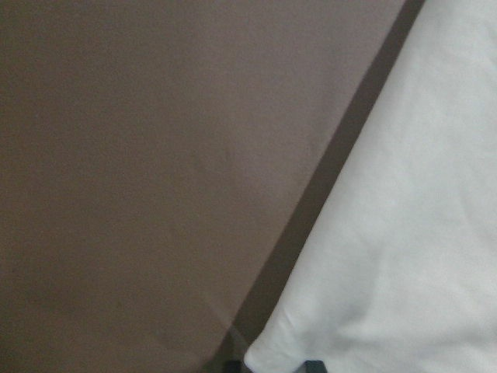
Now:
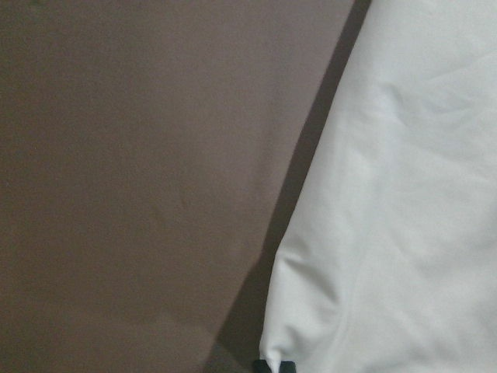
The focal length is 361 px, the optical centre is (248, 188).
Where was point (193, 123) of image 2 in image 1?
[244, 60]
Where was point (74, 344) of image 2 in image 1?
[96, 293]
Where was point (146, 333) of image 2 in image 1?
[174, 289]
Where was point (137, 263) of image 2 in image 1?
[170, 212]
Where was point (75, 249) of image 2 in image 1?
[104, 189]
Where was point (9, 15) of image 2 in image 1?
out of view
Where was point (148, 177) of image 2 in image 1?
[190, 117]
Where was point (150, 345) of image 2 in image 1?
[177, 302]
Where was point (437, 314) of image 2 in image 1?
out of view
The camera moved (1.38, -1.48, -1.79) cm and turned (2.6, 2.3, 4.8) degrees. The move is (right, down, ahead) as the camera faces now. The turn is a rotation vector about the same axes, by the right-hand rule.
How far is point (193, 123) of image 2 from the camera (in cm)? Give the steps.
In image 1: (244, 60)
Lens distortion: small
Corrected for the turn = (244, 60) rotated by (-2.6, -2.3, -4.8) degrees = (220, 79)
Disparity in y = 79 − 123 = -44 px
Pixels from centre = 79 − 188 = -109 px
Depth = (focal length × move down − pixels from centre × move ahead) ÷ disparity = (361 × (-1.48) − (-109) × (-1.79)) ÷ (-44) = (-534.28 − 195.11) ÷ (-44) = -729.39 ÷ (-44) = 16.6 cm
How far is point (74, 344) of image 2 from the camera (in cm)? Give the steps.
In image 1: (96, 293)
Lens distortion: small
Corrected for the turn = (96, 293) rotated by (-2.6, -2.3, -4.8) degrees = (87, 327)
Disparity in y = 327 − 344 = -17 px
Pixels from centre = 327 − 188 = 139 px
Depth = (focal length × move down − pixels from centre × move ahead) ÷ disparity = (361 × (-1.48) − 139 × (-1.79)) ÷ (-17) = (-534.28 − (-248.81)) ÷ (-17) = -285.47 ÷ (-17) = 16.8 cm
